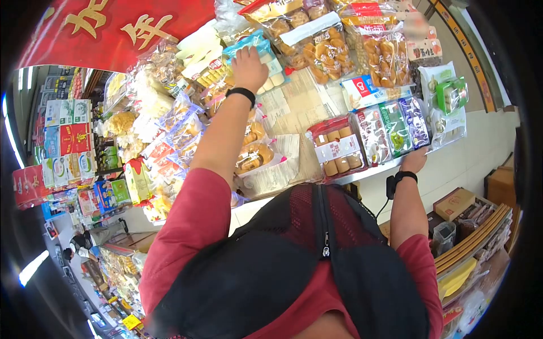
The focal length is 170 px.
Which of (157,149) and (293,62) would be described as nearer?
(293,62)

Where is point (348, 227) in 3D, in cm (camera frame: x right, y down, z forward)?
(13.5, 9.5, 23.4)

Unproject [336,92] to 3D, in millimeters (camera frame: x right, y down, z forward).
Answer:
(243, -244, 495)

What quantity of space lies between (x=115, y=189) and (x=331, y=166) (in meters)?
2.05

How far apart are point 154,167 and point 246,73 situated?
57.1 centimetres

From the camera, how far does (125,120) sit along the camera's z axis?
0.62m

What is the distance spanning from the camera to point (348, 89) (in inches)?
17.28

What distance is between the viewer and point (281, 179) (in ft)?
2.00

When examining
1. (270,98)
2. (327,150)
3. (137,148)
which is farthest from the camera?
(137,148)

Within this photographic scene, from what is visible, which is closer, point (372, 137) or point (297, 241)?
point (297, 241)

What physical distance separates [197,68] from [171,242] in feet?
1.81

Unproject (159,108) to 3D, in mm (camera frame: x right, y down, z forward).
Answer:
(-375, -213, 536)

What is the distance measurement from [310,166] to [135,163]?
0.77 m

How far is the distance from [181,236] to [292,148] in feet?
1.52

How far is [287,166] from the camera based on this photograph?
0.60 metres

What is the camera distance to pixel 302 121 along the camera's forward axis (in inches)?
21.86

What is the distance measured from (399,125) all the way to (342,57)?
264 millimetres

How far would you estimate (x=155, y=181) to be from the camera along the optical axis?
2.228 feet

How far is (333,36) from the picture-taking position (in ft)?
1.18

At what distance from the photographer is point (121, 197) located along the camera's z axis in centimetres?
146.9

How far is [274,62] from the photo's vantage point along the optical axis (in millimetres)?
471

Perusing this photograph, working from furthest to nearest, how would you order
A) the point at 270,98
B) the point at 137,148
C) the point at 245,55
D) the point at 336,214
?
1. the point at 137,148
2. the point at 270,98
3. the point at 245,55
4. the point at 336,214
